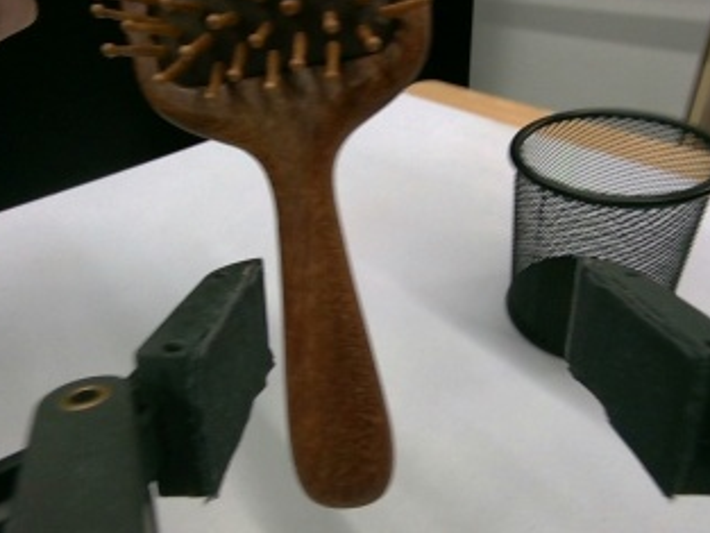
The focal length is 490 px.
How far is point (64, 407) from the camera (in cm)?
6.2
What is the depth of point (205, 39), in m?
0.12
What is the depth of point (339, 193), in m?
0.41
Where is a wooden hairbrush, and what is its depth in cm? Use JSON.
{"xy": [273, 64], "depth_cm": 12.0}
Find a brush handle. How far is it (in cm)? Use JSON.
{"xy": [336, 404], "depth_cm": 13.5}
